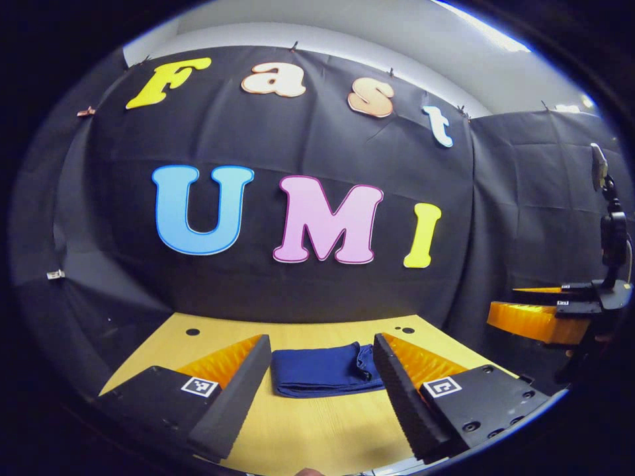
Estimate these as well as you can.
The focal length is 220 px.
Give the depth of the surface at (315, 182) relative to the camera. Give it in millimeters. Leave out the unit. 611
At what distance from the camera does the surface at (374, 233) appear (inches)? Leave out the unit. 27.0
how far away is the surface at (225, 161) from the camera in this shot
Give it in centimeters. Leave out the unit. 53.4
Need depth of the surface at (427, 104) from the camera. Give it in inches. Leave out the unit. 27.5
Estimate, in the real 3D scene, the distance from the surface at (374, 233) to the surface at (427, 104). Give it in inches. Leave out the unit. 30.1
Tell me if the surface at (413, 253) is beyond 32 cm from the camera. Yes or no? yes
